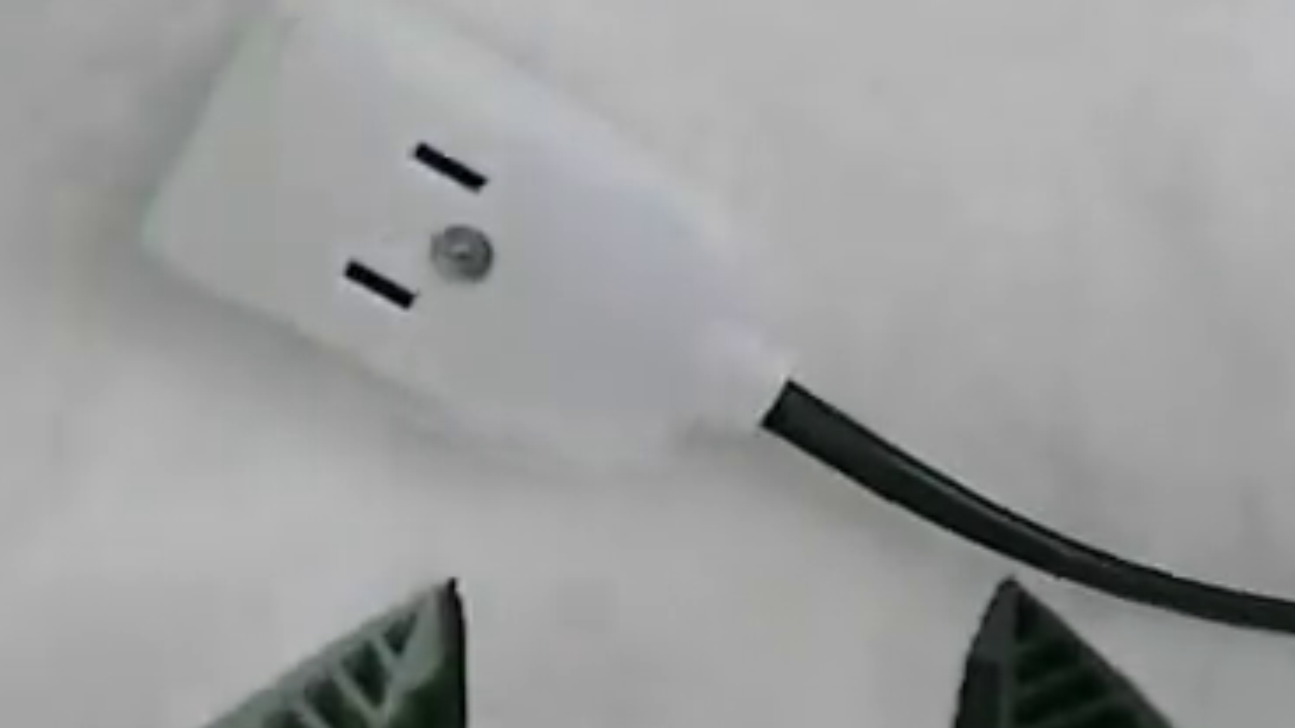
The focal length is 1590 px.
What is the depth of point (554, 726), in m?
0.157
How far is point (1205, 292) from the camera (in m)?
0.139
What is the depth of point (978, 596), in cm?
15.1
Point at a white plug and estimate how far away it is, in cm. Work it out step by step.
Pixel: (383, 187)
Opposite edges: (210, 94), (777, 391)
Apparent size = √((777 - 210)² + (391 - 94)²) = 640 px
Real size ≈ 5.3 cm
Depth = focal length × real size / apparent size = 1590 × 5.3 / 640 = 13.2 cm
